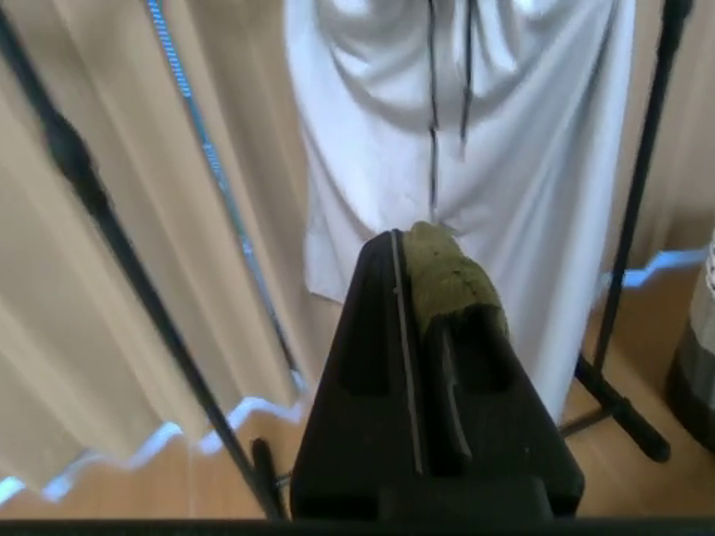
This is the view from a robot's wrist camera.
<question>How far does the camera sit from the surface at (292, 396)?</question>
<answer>About 1.103m.</answer>
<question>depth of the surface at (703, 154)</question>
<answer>About 1.015m.</answer>
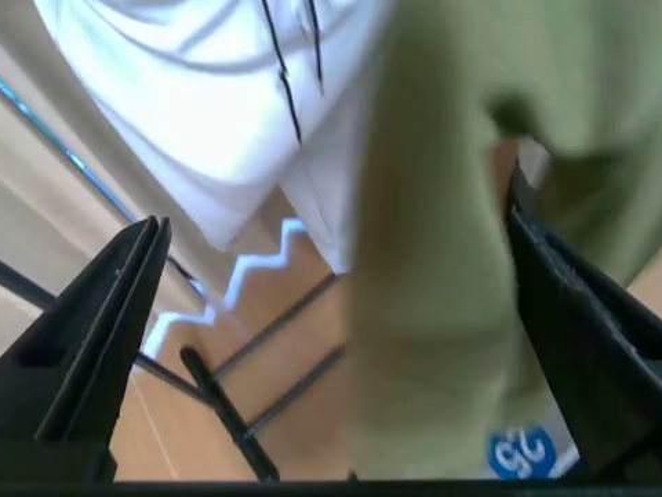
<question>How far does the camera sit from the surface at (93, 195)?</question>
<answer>About 0.744m.</answer>
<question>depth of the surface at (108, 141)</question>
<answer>About 0.715m.</answer>
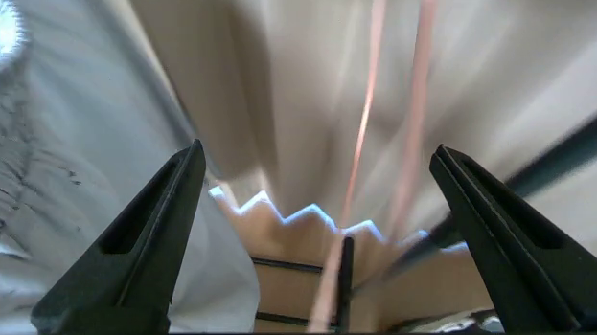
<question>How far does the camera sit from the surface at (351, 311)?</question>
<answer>About 0.958m.</answer>
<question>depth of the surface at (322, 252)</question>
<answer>About 1.015m.</answer>
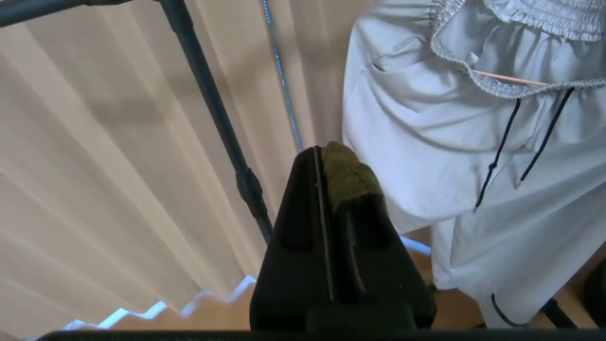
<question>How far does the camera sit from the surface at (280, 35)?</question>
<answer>About 0.539m.</answer>
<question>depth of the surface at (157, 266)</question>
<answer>About 0.939m.</answer>
